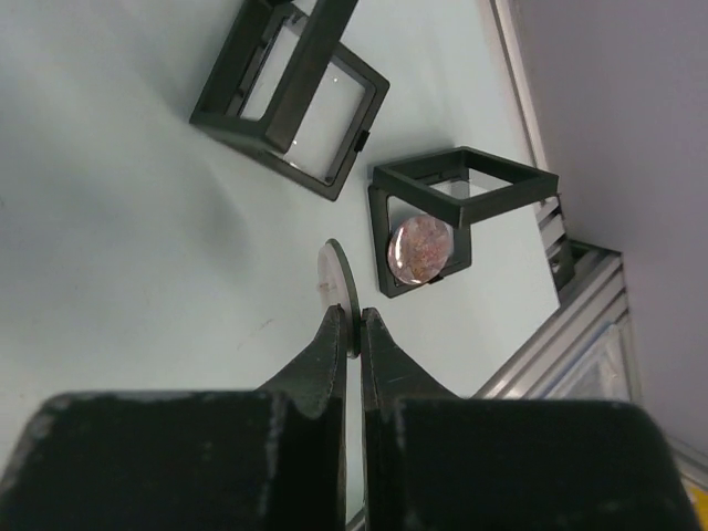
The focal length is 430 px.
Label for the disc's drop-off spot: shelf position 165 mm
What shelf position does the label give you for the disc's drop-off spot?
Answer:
The label gives a shelf position of 165 mm.
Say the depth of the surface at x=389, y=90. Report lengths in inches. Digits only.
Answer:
9.1
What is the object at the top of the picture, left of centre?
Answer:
It is a dark open frame with a clear panel.
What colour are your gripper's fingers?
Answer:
They are black.
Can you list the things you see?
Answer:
Two dark frames, a pinkish disc, a thin round piece in the gripper, a white tabletop, metal rails
